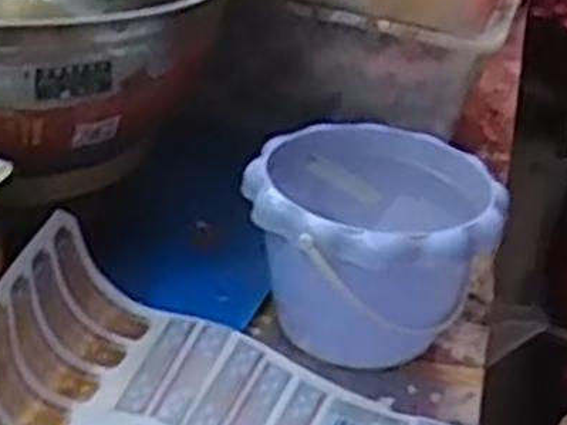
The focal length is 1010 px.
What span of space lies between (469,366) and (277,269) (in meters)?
0.146

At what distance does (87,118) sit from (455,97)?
0.352 m

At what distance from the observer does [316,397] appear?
1.990ft

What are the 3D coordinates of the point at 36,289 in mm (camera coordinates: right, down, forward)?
(-142, 44, 583)

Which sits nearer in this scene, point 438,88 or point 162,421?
point 162,421

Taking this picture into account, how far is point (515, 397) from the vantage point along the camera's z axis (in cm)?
135.0

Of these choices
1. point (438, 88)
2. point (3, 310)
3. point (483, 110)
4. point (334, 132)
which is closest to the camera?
point (3, 310)

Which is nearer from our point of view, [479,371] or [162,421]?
[162,421]

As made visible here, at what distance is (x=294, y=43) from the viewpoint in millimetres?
828

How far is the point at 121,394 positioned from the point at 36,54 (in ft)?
0.651

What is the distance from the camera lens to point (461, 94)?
82.5 centimetres

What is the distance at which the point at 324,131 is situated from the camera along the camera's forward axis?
67.1 cm

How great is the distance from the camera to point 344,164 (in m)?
0.683

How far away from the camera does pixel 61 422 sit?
1.833 ft

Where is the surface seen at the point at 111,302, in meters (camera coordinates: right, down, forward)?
(-0.108, 0.056, 0.634)

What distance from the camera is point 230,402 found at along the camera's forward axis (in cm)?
58.1

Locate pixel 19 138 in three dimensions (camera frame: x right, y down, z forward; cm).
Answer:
(-15.0, -4.2, 57.8)

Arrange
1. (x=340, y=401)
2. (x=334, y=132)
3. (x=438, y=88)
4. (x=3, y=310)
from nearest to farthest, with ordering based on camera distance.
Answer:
1. (x=3, y=310)
2. (x=340, y=401)
3. (x=334, y=132)
4. (x=438, y=88)

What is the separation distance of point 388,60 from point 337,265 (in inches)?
11.82

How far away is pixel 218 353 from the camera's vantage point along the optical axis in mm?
609

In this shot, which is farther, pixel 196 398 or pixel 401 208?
pixel 401 208

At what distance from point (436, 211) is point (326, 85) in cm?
20.4

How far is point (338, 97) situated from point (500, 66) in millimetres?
381
